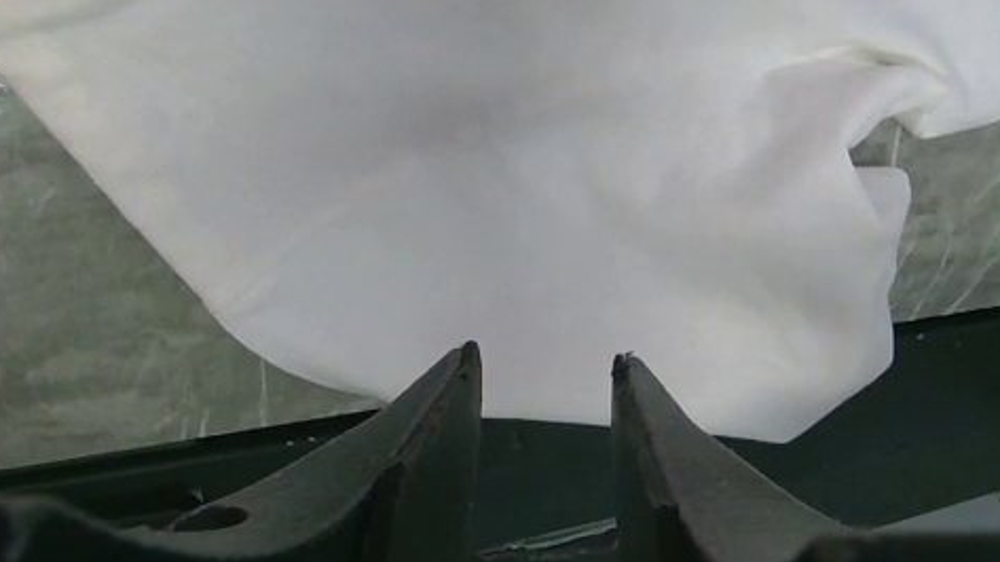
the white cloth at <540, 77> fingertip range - 11.5cm
